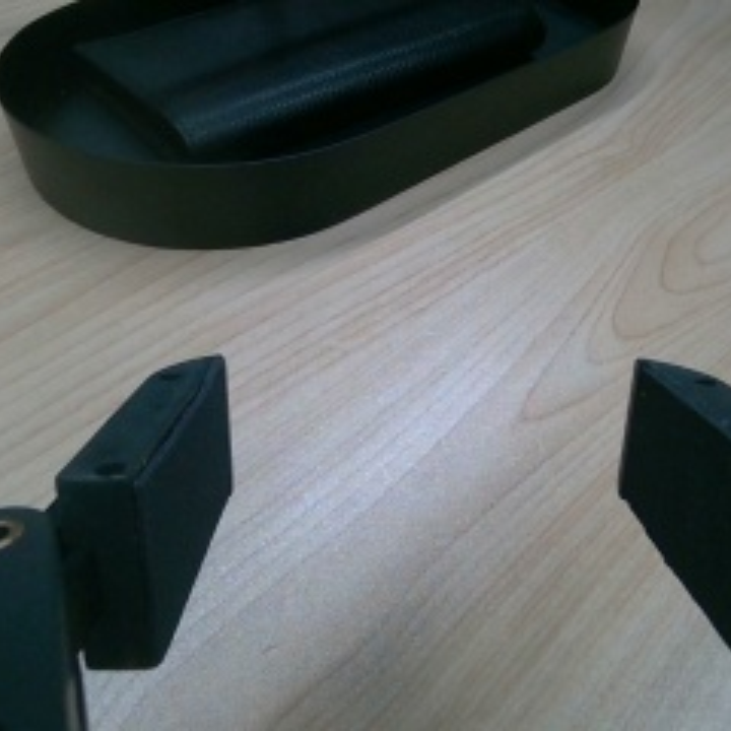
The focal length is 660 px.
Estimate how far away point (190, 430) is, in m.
0.082
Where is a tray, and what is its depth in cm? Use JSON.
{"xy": [178, 196], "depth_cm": 20.1}
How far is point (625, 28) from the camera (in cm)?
29.0
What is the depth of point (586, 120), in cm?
28.4
